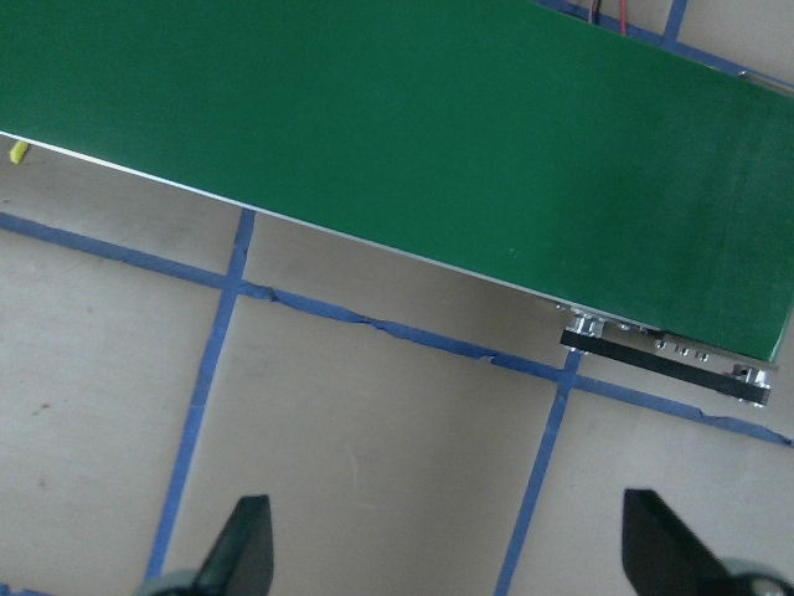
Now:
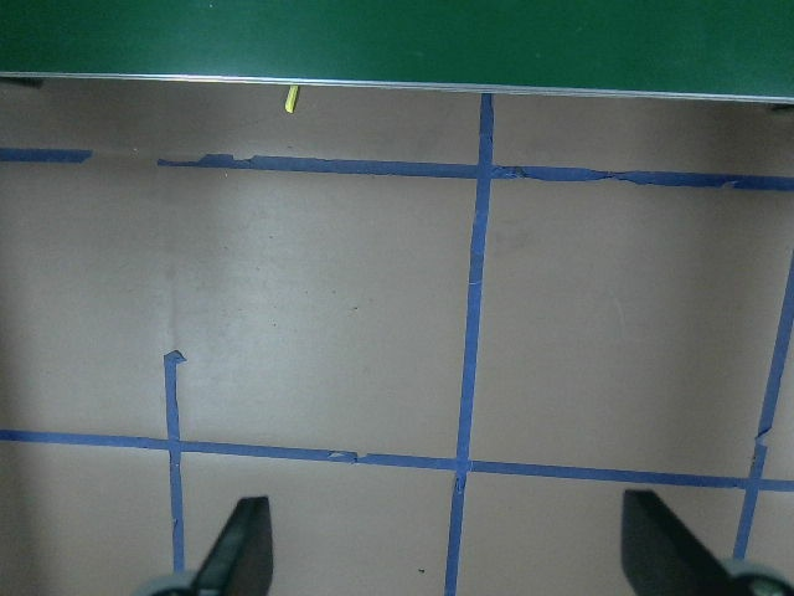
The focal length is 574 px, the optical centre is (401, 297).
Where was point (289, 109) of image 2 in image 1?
[14, 161]
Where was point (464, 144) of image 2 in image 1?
[214, 250]
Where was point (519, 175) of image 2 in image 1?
[269, 298]
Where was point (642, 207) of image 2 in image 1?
[395, 362]
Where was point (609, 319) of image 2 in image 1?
[341, 477]
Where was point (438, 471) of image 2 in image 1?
out of view
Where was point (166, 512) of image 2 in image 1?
out of view
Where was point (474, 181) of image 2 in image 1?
[218, 292]
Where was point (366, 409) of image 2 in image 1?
[32, 532]
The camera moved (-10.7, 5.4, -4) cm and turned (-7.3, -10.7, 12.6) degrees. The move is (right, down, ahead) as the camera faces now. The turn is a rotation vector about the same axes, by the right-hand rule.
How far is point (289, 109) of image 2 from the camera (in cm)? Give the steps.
Match in image 1: (14, 161)
Lens distortion: small
Corrected for the turn = (14, 161) rotated by (7.3, 10.7, -12.6) degrees = (120, 171)
Shift in x = 120 - 289 = -169 px
Pixels from centre = 120 - 401 = -281 px
Depth = (focal length × move right - pixels from centre × move ahead) / shift = (574 × (-10.7) - (-281) × (-4)) / (-169) = (-6141.8 - 1124) / (-169) = -7265.8 / (-169) = 43.0 cm
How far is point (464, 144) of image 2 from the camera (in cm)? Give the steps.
Match in image 1: (214, 250)
Lens distortion: small
Corrected for the turn = (214, 250) rotated by (7.3, 10.7, -12.6) degrees = (311, 209)
Shift in x = 311 - 464 = -153 px
Pixels from centre = 311 - 401 = -90 px
Depth = (focal length × move right - pixels from centre × move ahead) / shift = (574 × (-10.7) - (-90) × (-4)) / (-153) = (-6141.8 - 360) / (-153) = -6501.8 / (-153) = 42.5 cm
